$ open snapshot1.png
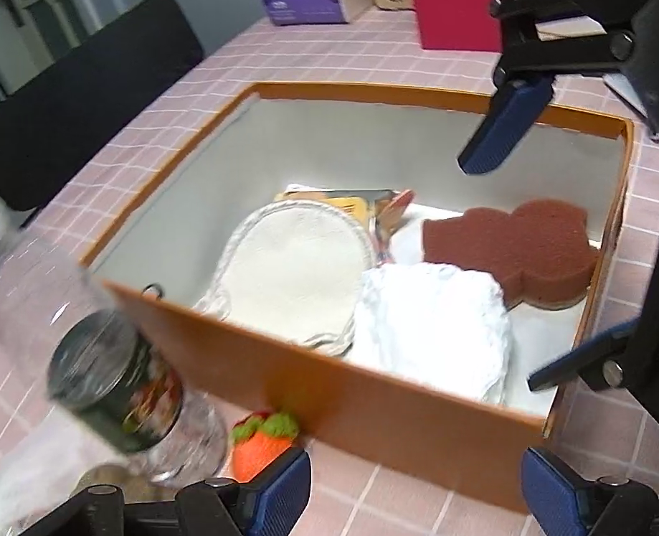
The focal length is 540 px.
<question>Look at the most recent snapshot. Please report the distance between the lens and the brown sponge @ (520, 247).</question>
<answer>Approximately 32.5 cm</answer>
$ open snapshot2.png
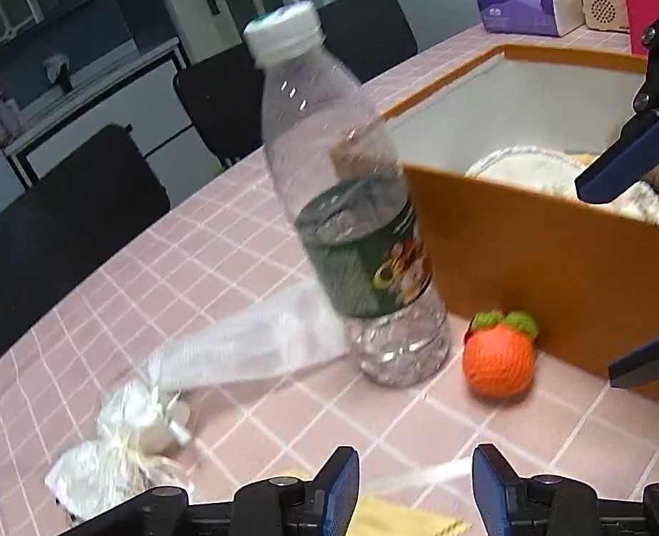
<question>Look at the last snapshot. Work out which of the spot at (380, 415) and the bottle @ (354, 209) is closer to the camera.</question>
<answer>The bottle @ (354, 209)</answer>
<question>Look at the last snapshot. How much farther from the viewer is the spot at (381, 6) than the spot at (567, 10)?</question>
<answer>Approximately 13.2 cm</answer>
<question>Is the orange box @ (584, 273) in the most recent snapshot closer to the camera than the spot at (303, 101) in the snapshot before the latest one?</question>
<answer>Yes</answer>
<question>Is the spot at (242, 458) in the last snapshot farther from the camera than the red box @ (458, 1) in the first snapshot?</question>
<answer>No</answer>
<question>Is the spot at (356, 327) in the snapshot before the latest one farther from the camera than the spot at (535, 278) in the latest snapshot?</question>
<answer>Yes</answer>
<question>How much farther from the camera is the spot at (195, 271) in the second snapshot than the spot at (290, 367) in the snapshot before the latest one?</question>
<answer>28.4 cm</answer>
